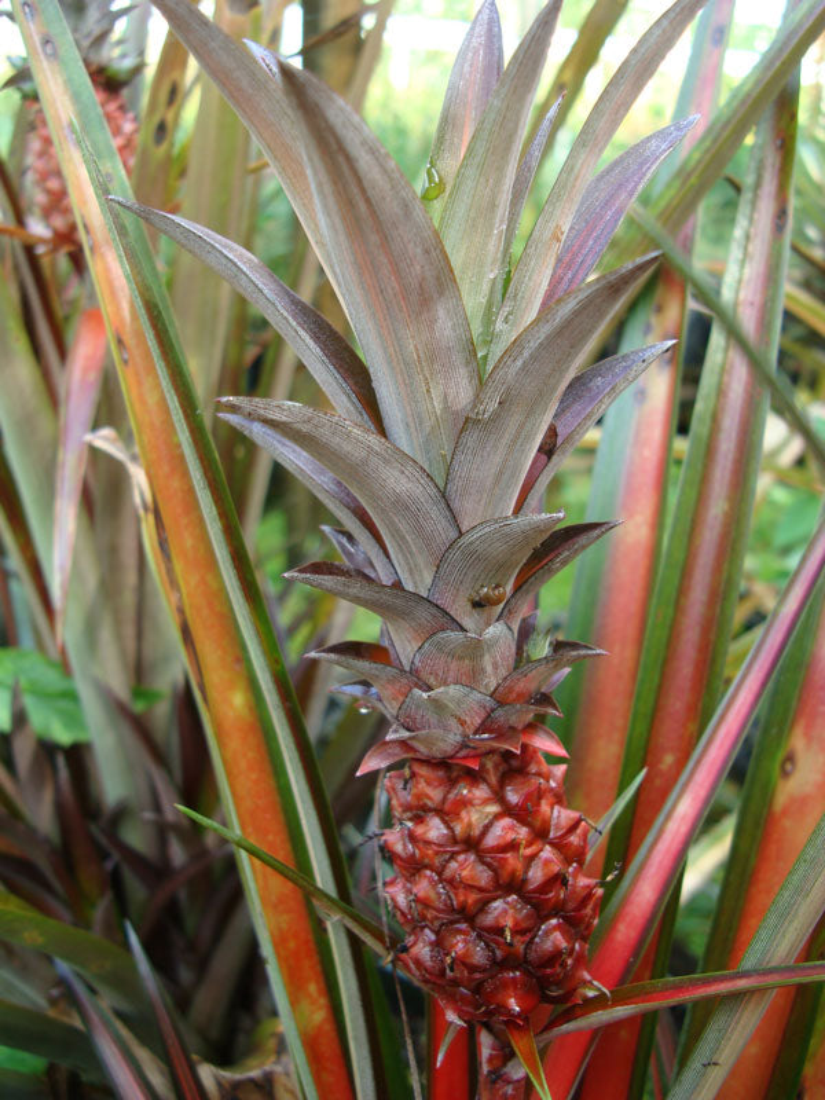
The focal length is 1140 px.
depth of the green leaf near <305, 886>: 39.5 cm
the spot at pixel <682, 674> range from camera: 54.0 cm
larger camera distance the pineapple leaf near <384, 271> or the spot at pixel <667, 624>: The spot at pixel <667, 624>
range to the spot at pixel <539, 935>: 40.8 cm
the spot at pixel <576, 893> depth from viewpoint: 41.6 cm
point-to-point distance the green leaf near <305, 886>–the pineapple leaf near <384, 271>: 21.1 cm
